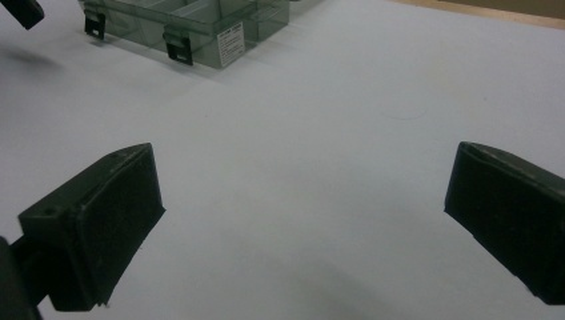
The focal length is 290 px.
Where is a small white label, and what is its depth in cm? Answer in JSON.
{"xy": [229, 38], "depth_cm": 25.3}
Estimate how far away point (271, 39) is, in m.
0.31
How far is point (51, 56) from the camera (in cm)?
28.9
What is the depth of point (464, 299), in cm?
12.6
